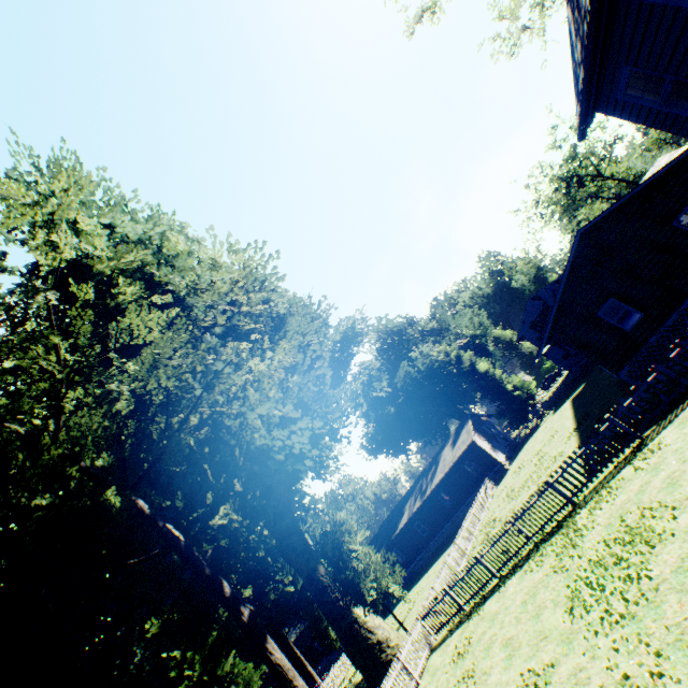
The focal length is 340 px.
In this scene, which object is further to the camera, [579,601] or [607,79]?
[579,601]

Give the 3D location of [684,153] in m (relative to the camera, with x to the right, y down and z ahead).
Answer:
(15.35, -8.61, 15.52)

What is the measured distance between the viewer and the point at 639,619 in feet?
22.5

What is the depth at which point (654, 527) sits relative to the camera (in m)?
8.48

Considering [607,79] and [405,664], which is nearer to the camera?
[607,79]

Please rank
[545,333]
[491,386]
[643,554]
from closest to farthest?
[643,554] < [545,333] < [491,386]

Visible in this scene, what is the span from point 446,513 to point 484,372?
58.0 feet

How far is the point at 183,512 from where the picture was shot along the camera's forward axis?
1470cm

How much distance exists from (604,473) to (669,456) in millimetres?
3715

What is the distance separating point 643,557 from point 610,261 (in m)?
14.6

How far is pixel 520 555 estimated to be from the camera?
14875 mm

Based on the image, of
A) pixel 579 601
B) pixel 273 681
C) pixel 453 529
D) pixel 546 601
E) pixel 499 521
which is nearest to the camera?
pixel 579 601

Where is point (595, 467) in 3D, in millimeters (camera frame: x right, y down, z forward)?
(9874, 4842, 13531)

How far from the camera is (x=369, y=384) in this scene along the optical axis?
39.9 m

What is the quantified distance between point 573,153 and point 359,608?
5803 cm

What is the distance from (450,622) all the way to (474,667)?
244 inches

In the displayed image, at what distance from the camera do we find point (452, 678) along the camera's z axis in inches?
488

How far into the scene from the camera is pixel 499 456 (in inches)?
1444

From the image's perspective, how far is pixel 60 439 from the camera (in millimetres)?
10594

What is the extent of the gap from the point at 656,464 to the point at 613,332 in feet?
29.8

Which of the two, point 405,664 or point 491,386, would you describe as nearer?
point 405,664

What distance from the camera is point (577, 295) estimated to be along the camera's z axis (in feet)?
59.6

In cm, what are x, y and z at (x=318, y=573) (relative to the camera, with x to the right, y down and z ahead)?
(-176, 1595, 2391)
